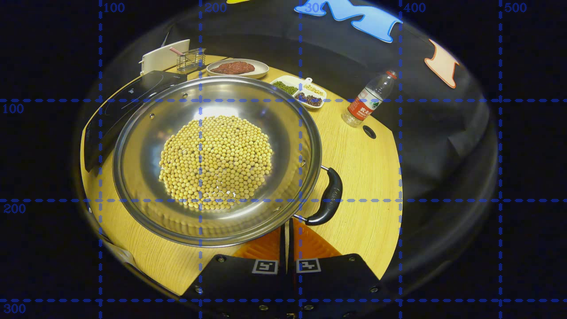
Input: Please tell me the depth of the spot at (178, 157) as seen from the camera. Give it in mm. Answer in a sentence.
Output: The range from the camera to the spot at (178, 157) is 160 mm.
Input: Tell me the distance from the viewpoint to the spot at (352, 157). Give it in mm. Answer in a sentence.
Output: The camera depth at the spot at (352, 157) is 289 mm.
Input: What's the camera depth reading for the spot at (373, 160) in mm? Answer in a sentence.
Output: The distance from the camera to the spot at (373, 160) is 310 mm.
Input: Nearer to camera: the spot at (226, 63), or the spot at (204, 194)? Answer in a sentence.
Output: Between the spot at (226, 63) and the spot at (204, 194), the one that comes first in depth is the spot at (204, 194).
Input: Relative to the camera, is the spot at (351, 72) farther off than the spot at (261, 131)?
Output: Yes
